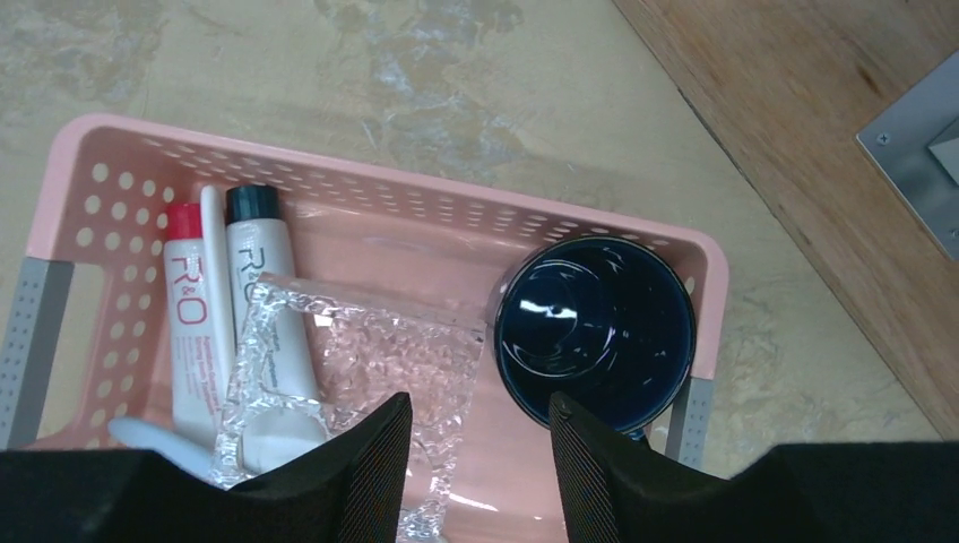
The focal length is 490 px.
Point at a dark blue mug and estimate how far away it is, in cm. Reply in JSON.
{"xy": [594, 319], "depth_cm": 27.6}
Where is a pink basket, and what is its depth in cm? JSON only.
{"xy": [414, 236], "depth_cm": 29.1}
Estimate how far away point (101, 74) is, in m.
0.28
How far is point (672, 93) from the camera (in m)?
0.31
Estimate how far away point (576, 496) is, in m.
0.10
